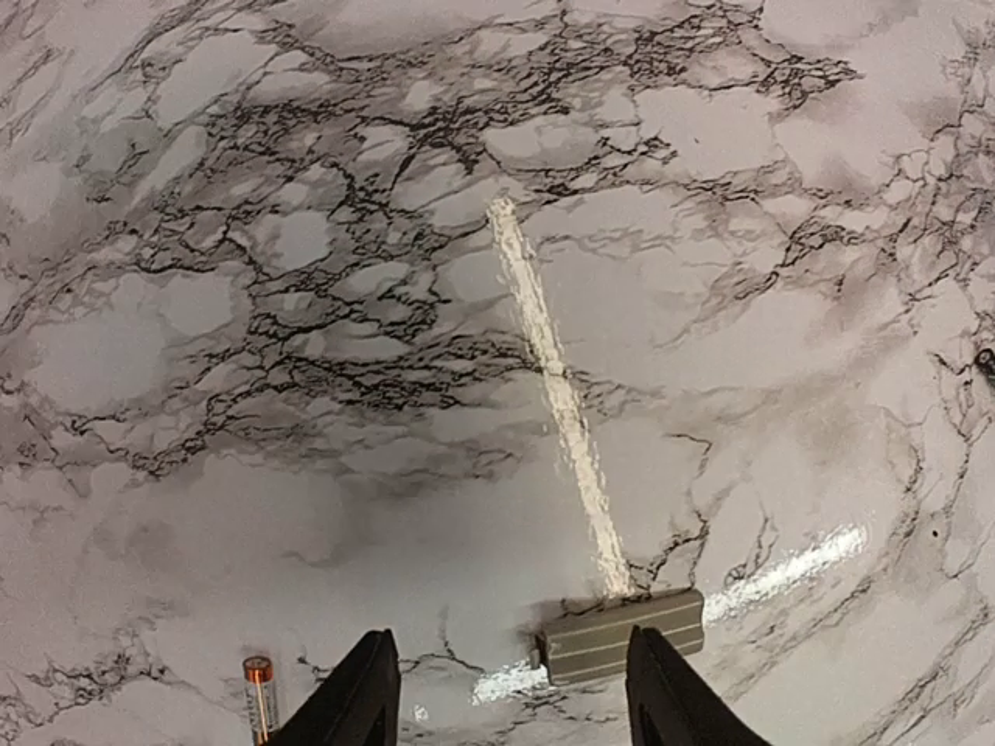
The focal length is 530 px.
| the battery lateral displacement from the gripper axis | left by 8.8 centimetres |
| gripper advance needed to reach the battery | 3.4 centimetres |
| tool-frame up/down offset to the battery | down by 6.5 centimetres |
